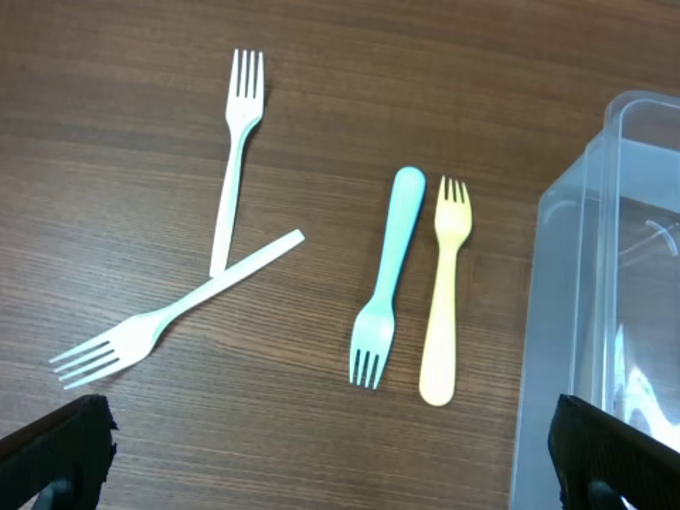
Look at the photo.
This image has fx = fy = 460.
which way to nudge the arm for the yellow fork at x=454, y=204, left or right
right

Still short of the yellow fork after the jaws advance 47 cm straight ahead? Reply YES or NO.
NO

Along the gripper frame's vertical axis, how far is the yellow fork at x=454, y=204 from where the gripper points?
down: 3.8 cm

